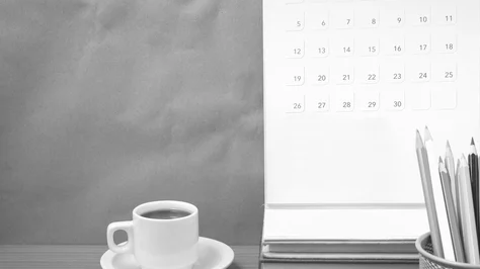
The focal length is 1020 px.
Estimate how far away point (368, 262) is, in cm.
88.6
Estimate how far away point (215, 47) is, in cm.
102.3
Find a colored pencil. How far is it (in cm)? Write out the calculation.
Pixel: (438, 198)
Opposite edges: (426, 127), (450, 260)
Size in the image = √((450 − 426)² + (260 − 127)²) = 135 px
True size ≈ 10.5 cm
Depth = focal length × true size / size in the image = 1020 × 10.5 / 135 = 79.3 cm
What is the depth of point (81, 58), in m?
1.028
